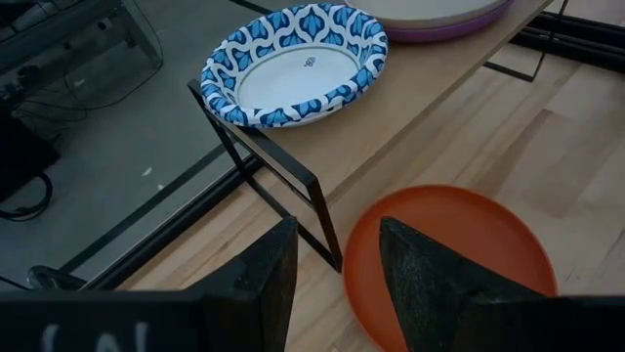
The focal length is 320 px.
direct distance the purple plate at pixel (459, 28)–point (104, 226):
1750 millimeters
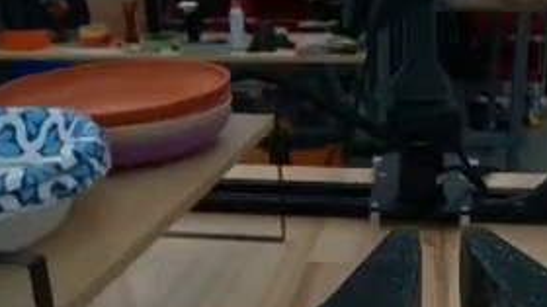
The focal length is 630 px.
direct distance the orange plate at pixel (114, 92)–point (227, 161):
130 millimeters
